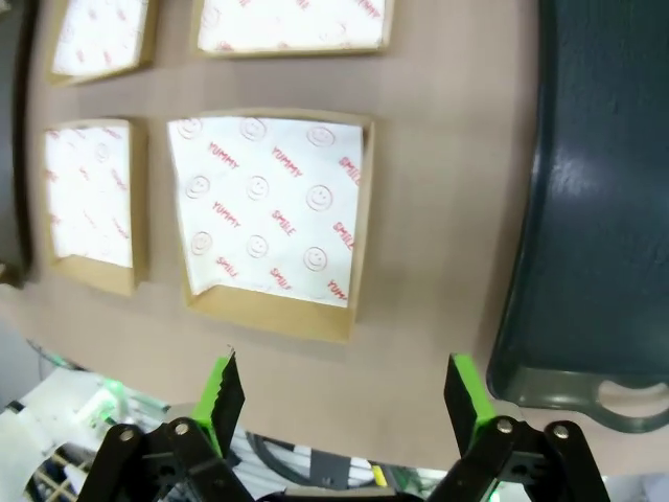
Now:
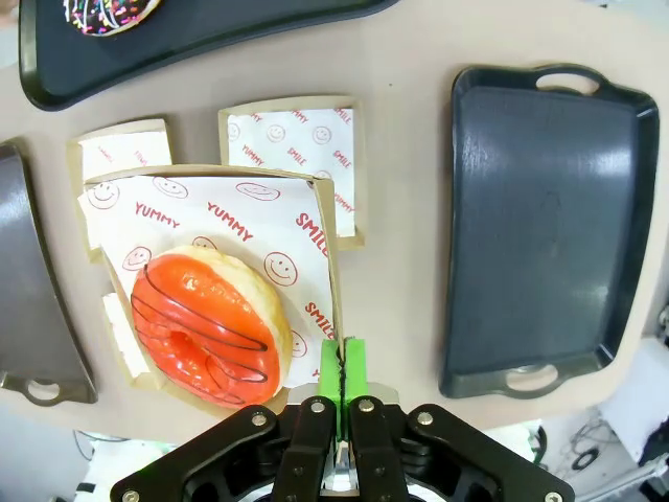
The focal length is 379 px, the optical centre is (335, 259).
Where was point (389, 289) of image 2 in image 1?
[427, 162]
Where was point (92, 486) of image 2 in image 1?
[21, 407]
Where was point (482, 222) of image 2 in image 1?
[592, 73]
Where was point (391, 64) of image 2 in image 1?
out of view
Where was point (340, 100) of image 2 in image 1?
out of view
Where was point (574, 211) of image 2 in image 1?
out of view
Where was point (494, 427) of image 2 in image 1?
hidden
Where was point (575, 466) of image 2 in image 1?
out of view
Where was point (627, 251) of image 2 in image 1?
out of view
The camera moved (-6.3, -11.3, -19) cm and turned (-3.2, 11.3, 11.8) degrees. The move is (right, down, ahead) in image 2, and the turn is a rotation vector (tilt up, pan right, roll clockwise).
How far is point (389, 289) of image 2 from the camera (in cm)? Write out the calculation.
Match in image 1: (427, 162)
Lens distortion: small
Corrected for the turn = (427, 162) rotated by (3.2, -11.3, -11.8) degrees = (328, 133)
Disparity in y = 133 - 289 = -156 px
Pixels from centre = 133 - 259 = -126 px
Depth = (focal length × move down - pixels from centre × move ahead) / disparity = (379 × (-11.3) - (-126) × (-19)) / (-156) = (-4282.7 - 2394) / (-156) = -6676.7 / (-156) = 42.8 cm
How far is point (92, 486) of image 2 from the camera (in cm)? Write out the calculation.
Match in image 1: (21, 407)
Lens distortion: too large to triangulate
Estimated depth ≈ 54.7 cm
